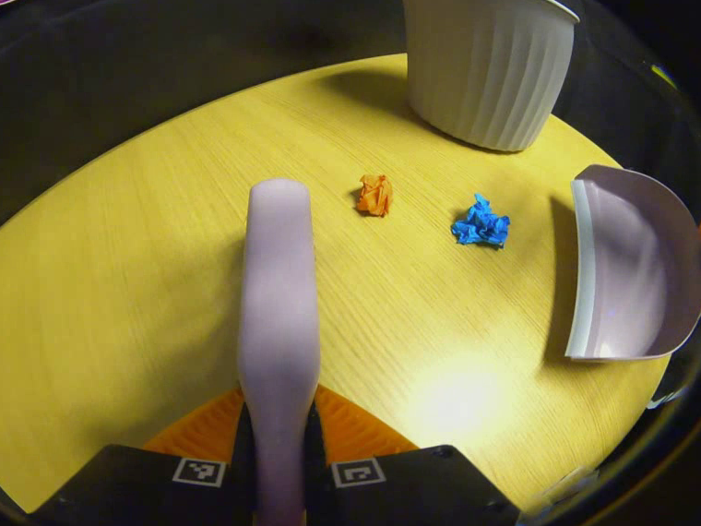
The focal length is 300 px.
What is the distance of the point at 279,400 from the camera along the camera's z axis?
107mm

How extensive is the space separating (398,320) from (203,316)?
0.131 meters

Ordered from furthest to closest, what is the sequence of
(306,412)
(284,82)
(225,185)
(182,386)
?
(284,82) > (225,185) > (182,386) > (306,412)

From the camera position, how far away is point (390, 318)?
0.623 ft

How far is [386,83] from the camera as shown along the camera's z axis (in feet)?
1.167

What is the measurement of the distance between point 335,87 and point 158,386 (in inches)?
16.98

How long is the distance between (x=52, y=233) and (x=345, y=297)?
1.025 ft

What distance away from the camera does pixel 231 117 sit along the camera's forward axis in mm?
288

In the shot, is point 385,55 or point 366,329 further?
point 385,55

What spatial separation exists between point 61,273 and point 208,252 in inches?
6.29

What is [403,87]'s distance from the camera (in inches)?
13.93

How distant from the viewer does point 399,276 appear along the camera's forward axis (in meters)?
0.205

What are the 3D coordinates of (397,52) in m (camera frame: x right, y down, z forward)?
(0.129, -0.459, 0.439)

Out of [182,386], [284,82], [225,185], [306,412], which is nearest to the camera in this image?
[306,412]

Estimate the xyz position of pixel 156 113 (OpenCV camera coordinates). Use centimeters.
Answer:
(-23.3, -22.0, 26.9)

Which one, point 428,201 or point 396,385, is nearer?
point 396,385

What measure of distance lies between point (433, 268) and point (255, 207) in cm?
13.5

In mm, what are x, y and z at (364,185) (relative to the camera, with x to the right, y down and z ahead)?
(13, -69, 226)

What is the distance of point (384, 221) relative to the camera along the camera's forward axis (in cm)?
22.7

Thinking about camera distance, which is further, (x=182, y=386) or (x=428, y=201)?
(x=428, y=201)

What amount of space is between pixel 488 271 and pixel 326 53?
42.8 centimetres

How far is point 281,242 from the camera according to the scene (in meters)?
0.133

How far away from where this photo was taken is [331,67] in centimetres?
38.5
